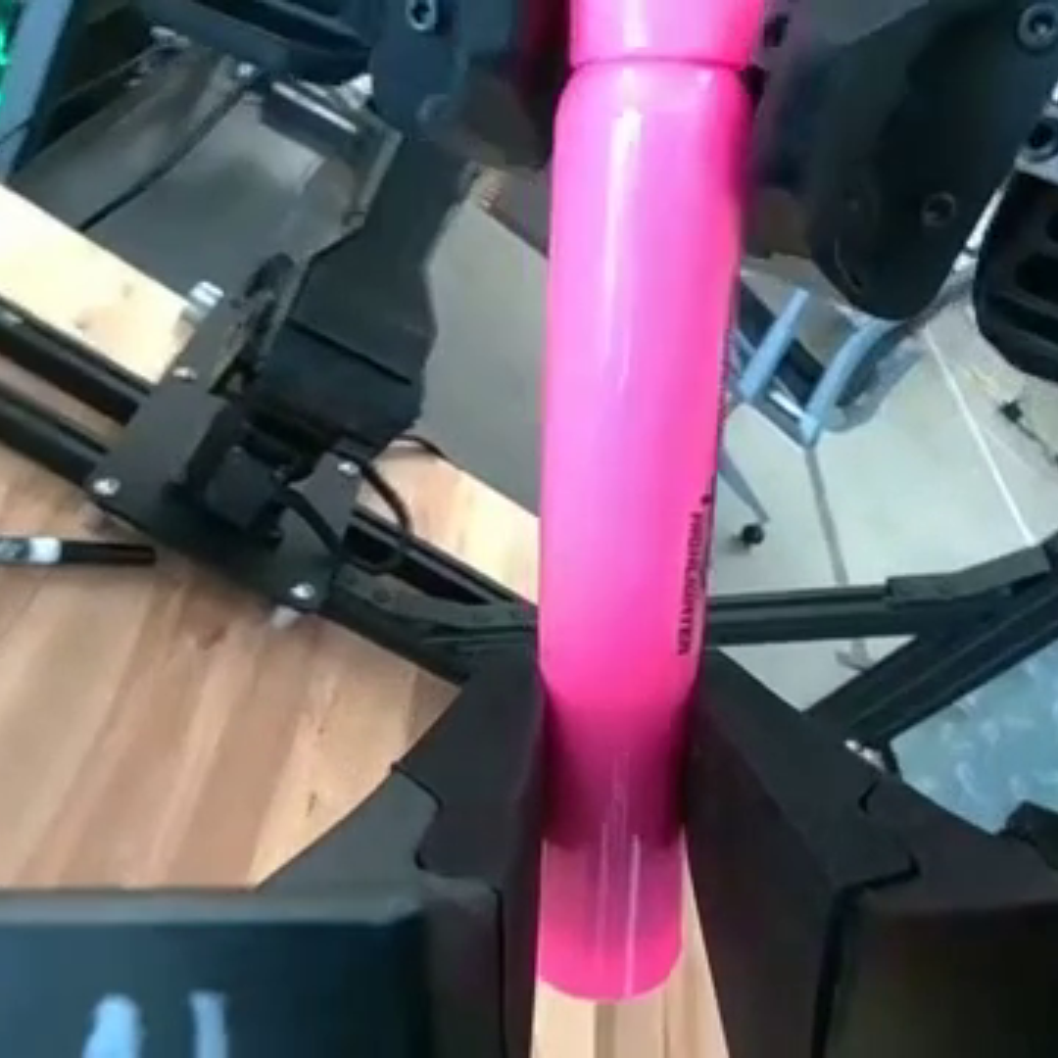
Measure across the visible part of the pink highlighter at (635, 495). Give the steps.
True span ≈ 1.7 cm
Edge pixels: (543, 488), (710, 502)
Apparent span = √((710 - 543)² + (502 - 488)²) = 168 px
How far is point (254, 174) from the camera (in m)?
2.227
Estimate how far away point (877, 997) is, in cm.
6.3
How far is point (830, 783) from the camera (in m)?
0.075
